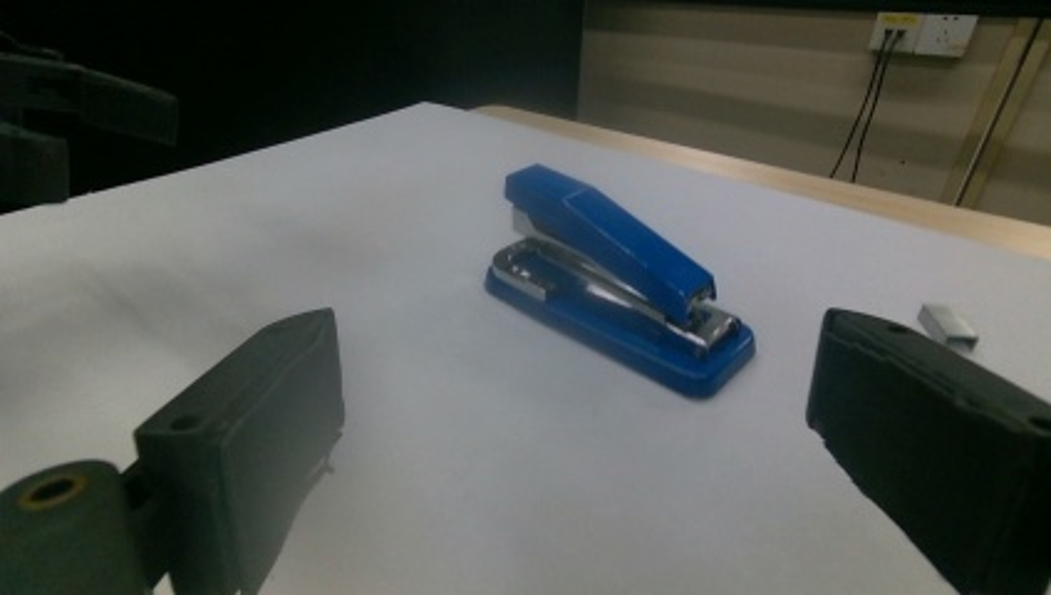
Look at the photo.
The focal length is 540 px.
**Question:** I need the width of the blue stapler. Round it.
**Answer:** 6 cm

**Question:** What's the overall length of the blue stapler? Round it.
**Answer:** 13 cm

